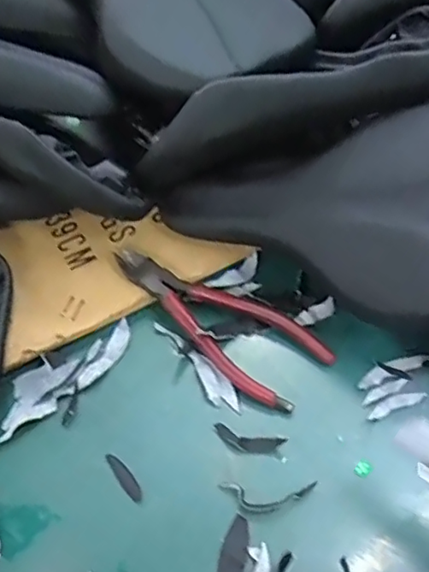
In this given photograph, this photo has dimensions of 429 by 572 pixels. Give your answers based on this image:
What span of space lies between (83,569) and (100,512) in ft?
0.10

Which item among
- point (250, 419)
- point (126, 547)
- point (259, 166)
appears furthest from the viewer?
point (259, 166)

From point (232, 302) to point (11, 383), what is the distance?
150 millimetres

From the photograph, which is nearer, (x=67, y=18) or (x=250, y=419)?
(x=250, y=419)

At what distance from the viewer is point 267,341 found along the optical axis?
384mm

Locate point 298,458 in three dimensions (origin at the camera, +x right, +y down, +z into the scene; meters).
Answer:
(0.050, 0.103, 0.341)

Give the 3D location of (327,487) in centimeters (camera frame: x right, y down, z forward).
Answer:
(6.6, 11.8, 33.4)

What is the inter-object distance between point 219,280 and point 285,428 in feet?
0.38

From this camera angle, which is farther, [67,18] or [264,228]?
[67,18]

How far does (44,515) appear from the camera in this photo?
333 mm

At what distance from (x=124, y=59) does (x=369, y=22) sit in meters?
0.17

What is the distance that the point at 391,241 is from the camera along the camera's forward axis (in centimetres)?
32.7

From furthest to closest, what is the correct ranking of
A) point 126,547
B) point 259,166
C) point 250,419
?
point 259,166
point 250,419
point 126,547

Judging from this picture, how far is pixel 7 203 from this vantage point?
39.4 cm

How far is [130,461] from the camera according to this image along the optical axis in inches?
13.56

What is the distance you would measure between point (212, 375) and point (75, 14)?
0.874 ft

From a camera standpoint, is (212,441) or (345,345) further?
(345,345)

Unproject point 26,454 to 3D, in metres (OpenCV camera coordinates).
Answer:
(-0.114, 0.102, 0.351)

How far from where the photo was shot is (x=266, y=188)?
36.8cm

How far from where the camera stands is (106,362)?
0.38 m

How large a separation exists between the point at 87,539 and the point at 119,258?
179mm

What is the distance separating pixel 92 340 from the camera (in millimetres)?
389

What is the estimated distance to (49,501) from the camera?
337 mm
